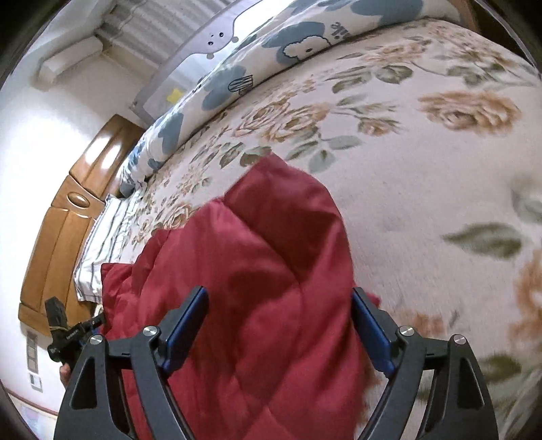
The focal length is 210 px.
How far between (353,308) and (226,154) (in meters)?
0.45

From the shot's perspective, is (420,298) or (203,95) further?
(203,95)

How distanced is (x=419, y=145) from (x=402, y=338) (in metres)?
0.21

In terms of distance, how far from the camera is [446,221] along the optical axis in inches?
5.22

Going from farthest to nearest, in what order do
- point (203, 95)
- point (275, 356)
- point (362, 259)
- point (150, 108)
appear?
point (150, 108), point (203, 95), point (362, 259), point (275, 356)

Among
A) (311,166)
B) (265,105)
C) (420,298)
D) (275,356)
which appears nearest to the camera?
(275,356)

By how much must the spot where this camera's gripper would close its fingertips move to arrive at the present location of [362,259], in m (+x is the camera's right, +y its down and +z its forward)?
(0.076, -0.012, 0.043)

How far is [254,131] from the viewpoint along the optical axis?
42.0 centimetres

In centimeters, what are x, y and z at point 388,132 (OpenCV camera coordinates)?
(14.2, -12.5, 21.3)

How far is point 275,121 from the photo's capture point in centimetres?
38.8

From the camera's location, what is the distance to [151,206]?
69.6 cm

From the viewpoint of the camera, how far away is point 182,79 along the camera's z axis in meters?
1.08

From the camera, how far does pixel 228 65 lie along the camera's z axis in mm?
567

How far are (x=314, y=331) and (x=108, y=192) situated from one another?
1494mm

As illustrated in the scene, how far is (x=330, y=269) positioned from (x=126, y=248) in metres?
0.88

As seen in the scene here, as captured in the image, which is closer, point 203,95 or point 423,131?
point 423,131

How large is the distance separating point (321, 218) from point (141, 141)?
1.31m

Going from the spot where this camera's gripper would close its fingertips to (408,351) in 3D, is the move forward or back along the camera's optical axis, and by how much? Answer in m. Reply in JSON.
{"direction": "back", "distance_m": 0.073}

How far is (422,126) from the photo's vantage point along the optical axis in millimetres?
183

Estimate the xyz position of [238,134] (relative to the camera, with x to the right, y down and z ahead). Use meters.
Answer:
(-0.091, -0.242, 0.473)

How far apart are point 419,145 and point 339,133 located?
4.68 inches

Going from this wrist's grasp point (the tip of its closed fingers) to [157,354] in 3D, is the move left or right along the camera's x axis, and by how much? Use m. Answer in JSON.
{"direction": "left", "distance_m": 0.047}

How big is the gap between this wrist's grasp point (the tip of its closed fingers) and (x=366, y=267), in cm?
8.6

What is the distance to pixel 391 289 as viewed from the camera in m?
0.14

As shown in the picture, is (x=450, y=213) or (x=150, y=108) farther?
(x=150, y=108)

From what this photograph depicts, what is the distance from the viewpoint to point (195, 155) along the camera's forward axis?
2.003 ft

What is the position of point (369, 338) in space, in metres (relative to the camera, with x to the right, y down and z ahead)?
(0.044, 0.049, 0.080)
